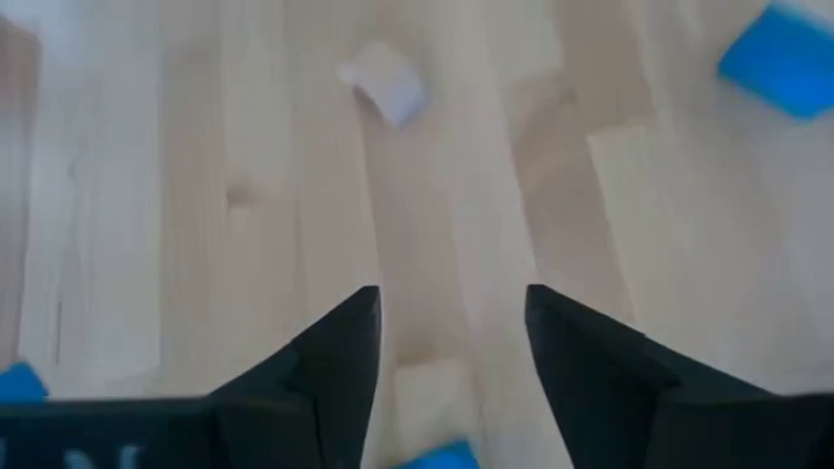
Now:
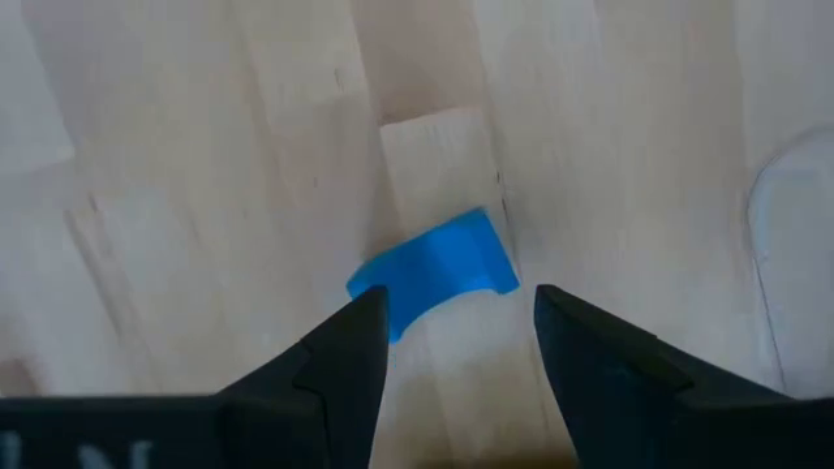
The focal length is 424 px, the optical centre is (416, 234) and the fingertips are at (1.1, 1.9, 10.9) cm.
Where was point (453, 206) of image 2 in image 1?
[444, 434]
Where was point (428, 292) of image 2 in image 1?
out of view
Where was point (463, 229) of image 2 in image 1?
[451, 456]
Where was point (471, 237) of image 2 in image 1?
[457, 463]
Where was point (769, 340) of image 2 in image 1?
out of view
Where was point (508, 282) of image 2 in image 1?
out of view
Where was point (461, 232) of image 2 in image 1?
[449, 458]
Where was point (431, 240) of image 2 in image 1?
[426, 462]
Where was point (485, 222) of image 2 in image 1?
[467, 452]
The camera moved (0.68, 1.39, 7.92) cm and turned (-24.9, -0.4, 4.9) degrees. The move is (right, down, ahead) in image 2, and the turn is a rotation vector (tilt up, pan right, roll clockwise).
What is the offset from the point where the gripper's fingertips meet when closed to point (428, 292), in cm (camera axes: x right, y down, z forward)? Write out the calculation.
Same point in image 1: out of view, so can't triangulate
Depth by eye ~ 18.4 cm
Right of the camera = (x - centre x) * depth / focal length = (428 - 416) * 18.4 / 424 = 0.5 cm
Down from the camera = (y - centre y) * depth / focal length = (292 - 234) * 18.4 / 424 = 2.5 cm
Offset = (right, down, depth) - fingertips = (0.5, 2.5, 18.4) - (1.1, 1.9, 10.9) = (-0.6, 0.6, 7.5) cm
Is that point where the fingertips would close? no
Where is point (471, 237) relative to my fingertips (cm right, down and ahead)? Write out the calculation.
Same point in image 1: (457, 463)
Lens distortion: small, but there's too little parallax to triangulate reliably
Depth by eye ~ 17.9 cm
Right of the camera = (x - centre x) * depth / focal length = (471 - 416) * 17.9 / 424 = 2.3 cm
Down from the camera = (y - centre y) * depth / focal length = (237 - 234) * 17.9 / 424 = 0.1 cm
Offset = (right, down, depth) - fingertips = (2.3, 0.1, 17.9) - (1.1, 1.9, 10.9) = (1.2, -1.8, 7.0) cm
Is that point where the fingertips would close? no
